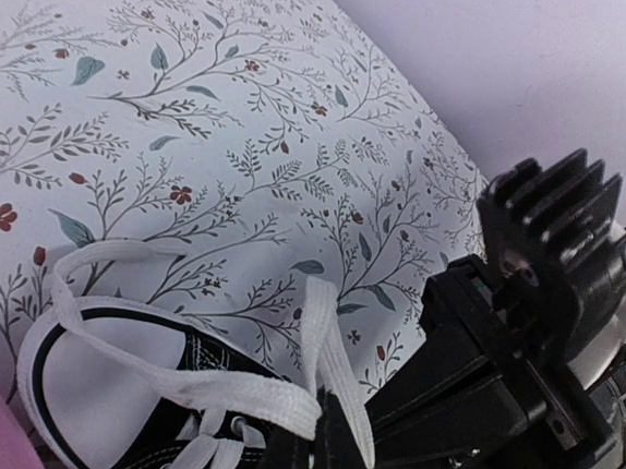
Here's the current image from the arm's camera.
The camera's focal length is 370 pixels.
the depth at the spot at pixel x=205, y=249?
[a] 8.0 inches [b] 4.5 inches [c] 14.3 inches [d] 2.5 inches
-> a
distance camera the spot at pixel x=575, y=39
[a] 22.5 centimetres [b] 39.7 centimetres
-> b
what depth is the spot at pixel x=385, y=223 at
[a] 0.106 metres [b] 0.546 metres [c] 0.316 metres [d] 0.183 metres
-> c
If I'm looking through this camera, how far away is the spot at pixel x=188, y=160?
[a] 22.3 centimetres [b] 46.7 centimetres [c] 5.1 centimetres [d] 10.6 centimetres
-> a
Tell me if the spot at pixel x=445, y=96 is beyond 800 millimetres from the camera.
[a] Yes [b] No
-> b
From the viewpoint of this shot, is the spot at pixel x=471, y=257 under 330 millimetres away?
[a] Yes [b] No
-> a
